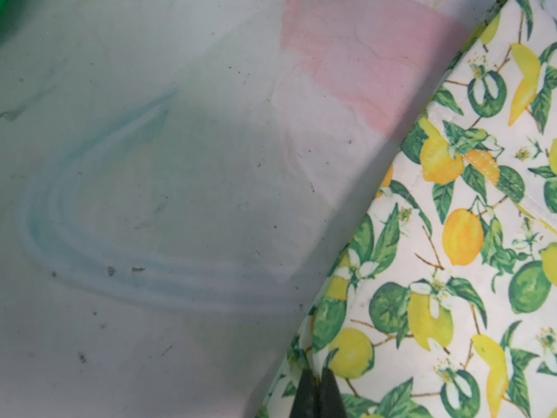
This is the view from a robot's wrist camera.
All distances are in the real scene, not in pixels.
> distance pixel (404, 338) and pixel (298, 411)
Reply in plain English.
I'd say 0.063 meters.
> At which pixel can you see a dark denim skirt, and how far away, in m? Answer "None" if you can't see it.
None
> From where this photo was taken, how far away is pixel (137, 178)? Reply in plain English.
0.118 meters from the camera.
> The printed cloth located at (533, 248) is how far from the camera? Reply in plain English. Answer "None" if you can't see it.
Depth: 0.120 meters.
